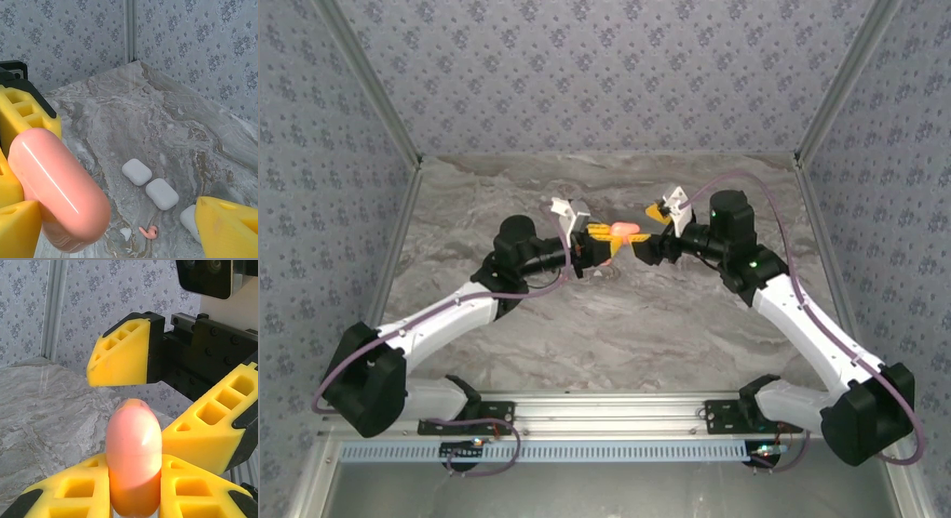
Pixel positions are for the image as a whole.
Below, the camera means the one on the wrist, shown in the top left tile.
**Question:** left/right distance from the fingertips to the orange-red earbud at (149, 231)
Measure in millimeters. Count left as positive.
**Answer:** -53

**Question:** Which way, up or down in the wrist camera picture, should the jaws move so they point straight at the orange-red earbud at (149, 231)?
**Answer:** down

**Question:** how far away is the orange-red earbud at (149, 231) from the camera in this shot
Measure in millimeters.
**Answer:** 345

